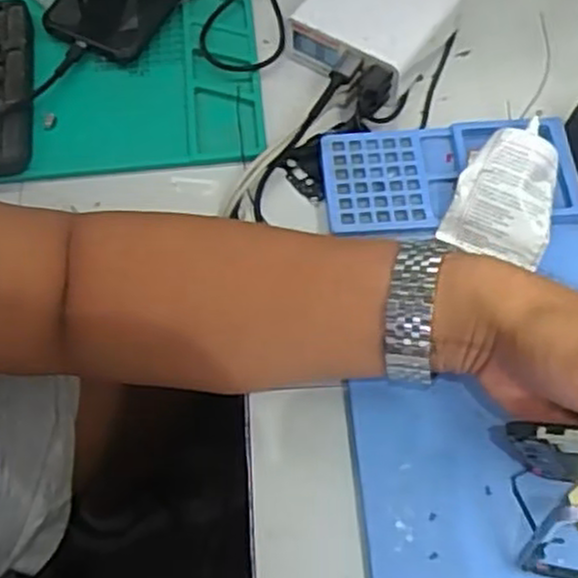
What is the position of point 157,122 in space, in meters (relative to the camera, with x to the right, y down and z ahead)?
(-0.087, -0.110, 0.484)

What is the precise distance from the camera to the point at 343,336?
13.78 inches

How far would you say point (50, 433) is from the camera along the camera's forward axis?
0.612 meters

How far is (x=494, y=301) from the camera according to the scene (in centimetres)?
31.1

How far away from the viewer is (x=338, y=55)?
479 millimetres

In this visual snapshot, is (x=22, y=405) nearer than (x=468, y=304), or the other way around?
(x=468, y=304)

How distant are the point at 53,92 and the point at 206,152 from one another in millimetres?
117

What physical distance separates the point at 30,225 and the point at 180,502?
0.728 m

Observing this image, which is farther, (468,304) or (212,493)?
(212,493)

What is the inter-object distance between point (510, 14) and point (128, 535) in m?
0.816

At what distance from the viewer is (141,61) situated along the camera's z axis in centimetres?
50.5

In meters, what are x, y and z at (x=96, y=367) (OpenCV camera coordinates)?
(-0.108, 0.044, 0.412)

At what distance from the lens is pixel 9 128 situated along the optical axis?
0.461m

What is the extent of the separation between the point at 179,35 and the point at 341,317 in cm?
27.5

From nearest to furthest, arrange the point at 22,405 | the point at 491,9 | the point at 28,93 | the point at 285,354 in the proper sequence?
the point at 285,354 < the point at 28,93 < the point at 491,9 < the point at 22,405

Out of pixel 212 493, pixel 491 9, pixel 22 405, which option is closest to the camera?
pixel 491 9

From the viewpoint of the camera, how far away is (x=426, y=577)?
35.8 centimetres

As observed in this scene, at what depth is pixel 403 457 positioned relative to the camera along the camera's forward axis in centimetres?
37.9

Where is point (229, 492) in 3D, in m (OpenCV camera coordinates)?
(-0.083, 0.280, 1.031)

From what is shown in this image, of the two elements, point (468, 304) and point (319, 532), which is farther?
point (319, 532)

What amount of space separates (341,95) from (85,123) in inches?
6.72

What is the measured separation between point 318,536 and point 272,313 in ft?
0.371

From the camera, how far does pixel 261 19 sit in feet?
1.755
